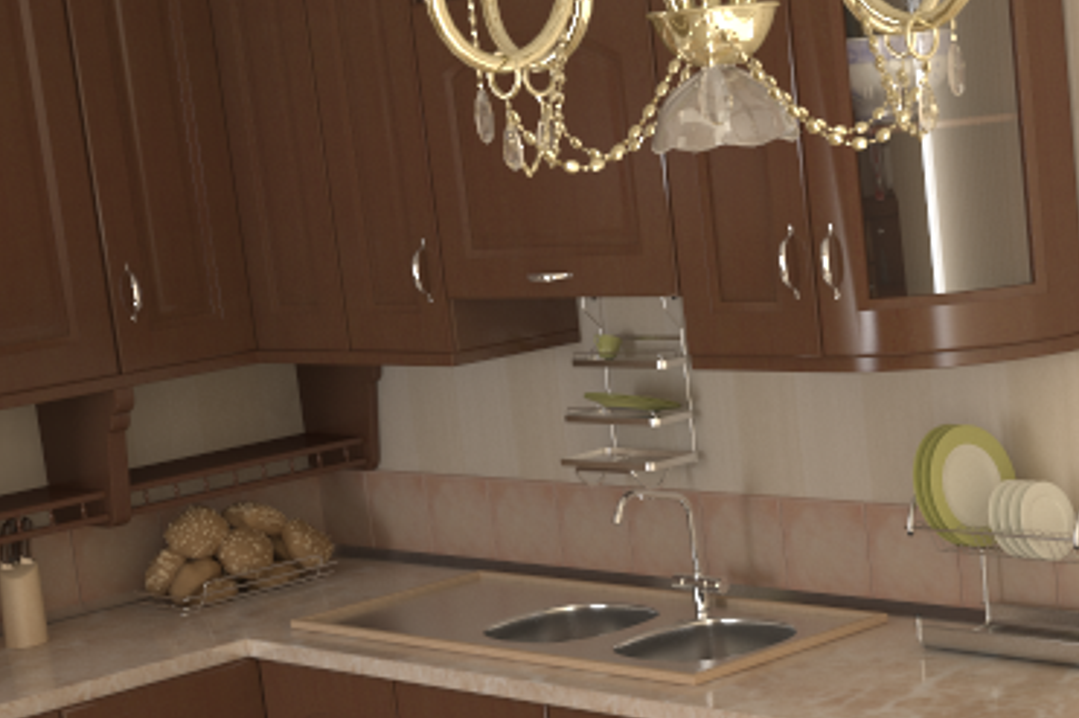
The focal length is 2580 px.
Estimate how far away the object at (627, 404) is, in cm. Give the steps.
Edges: (585, 399), (683, 408)
True span ≈ 17.6 cm
Apparent span = sqrt((683 - 585)^2 + (408 - 399)^2) = 98 px
Distance from the camera = focal length * true span / apparent span = 2580 * 17.6 / 98 = 463.3 cm
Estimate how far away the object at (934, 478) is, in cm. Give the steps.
Edges: (950, 424), (945, 538)
True span ≈ 17.7 cm
Apparent span = sqrt((950 - 945)^2 + (538 - 424)^2) = 114 px
Distance from the camera = focal length * true span / apparent span = 2580 * 17.7 / 114 = 400.6 cm
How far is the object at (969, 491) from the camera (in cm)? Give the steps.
Edges: (972, 425), (973, 544)
True span ≈ 18.5 cm
Apparent span = sqrt((973 - 972)^2 + (544 - 425)^2) = 119 px
Distance from the camera = focal length * true span / apparent span = 2580 * 18.5 / 119 = 401.1 cm
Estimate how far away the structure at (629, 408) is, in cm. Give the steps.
Edges: (629, 298), (629, 497)
True span ≈ 35.6 cm
Apparent span = 497 - 298 = 199 px
Distance from the camera = focal length * true span / apparent span = 2580 * 35.6 / 199 = 461.5 cm
